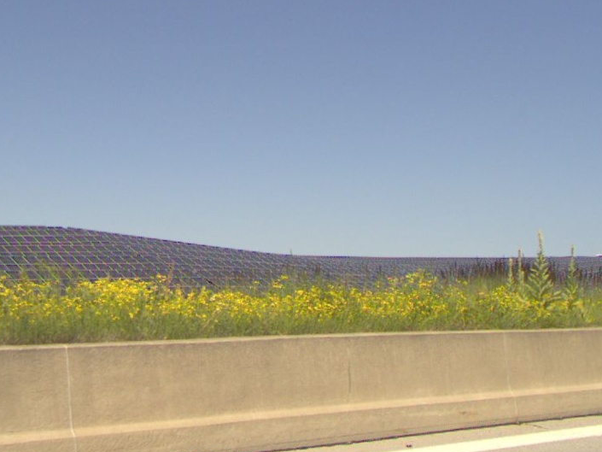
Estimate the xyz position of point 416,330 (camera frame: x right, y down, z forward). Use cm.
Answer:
(108, 97, 847)

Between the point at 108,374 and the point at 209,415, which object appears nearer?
the point at 108,374

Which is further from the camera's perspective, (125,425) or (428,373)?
(428,373)

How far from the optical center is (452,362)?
28.7 ft

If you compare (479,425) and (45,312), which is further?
(479,425)

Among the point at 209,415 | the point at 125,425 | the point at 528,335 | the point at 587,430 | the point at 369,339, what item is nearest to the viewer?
the point at 125,425

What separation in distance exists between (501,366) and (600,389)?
5.15 feet

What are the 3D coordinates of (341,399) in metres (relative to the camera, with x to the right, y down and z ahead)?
(0.33, 1.49, 7.65)

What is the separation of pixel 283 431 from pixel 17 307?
246 cm

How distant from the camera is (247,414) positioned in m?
6.94

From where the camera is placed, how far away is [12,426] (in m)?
5.65

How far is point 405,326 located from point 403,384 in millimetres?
703

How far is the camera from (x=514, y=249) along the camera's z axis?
37.7 feet

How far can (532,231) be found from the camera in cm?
1050

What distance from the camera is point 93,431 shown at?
5999 millimetres

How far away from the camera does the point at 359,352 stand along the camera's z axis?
25.9 ft

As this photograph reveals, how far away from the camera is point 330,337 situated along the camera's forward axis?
7.72 m

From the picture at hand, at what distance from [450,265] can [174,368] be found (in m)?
6.63

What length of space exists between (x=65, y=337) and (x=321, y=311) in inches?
117

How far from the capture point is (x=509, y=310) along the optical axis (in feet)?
32.2

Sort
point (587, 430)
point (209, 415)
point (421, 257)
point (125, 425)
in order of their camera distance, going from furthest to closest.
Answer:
point (421, 257)
point (587, 430)
point (209, 415)
point (125, 425)

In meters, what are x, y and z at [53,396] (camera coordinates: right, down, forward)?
(-1.79, 1.19, 5.88)

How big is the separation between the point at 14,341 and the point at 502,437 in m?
4.50
